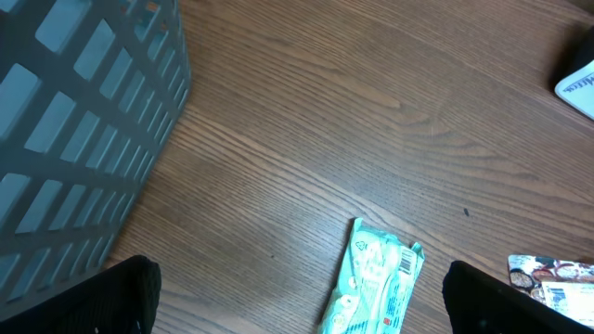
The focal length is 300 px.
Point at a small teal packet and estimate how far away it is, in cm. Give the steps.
Pixel: (380, 268)
Opposite edges: (339, 275), (409, 299)
Size in the image = √((409 - 339)² + (299 - 275)²) = 74 px
Actual size ≈ 7.2 cm
Distance = focal length · actual size / size in the image = 300 · 7.2 / 74 = 29.2 cm
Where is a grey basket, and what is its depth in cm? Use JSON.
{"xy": [96, 66], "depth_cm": 13.8}
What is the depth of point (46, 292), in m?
0.18
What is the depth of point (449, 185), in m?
0.34
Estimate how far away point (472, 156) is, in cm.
35.2
